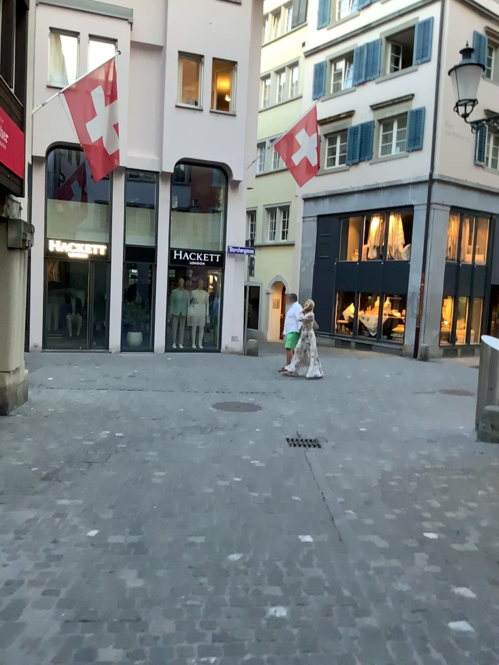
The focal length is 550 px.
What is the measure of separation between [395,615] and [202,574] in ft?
3.21

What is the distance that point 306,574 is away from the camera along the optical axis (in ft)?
9.77

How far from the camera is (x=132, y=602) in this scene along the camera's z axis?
2.57 metres

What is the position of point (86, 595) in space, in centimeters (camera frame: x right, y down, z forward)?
(-77, 128, 261)

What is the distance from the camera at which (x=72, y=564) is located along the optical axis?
115 inches

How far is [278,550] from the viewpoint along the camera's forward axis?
10.7 feet

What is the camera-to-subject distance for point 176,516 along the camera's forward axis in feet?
12.1

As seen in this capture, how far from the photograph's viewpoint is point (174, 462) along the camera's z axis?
497 centimetres

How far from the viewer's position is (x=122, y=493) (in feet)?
13.4

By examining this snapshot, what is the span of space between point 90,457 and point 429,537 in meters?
2.96

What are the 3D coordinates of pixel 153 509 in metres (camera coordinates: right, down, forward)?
(-0.66, 1.27, 3.82)

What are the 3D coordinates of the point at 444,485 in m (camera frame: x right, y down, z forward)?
(1.67, 1.37, 4.70)

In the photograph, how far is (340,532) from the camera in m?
3.61

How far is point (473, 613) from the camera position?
8.74ft
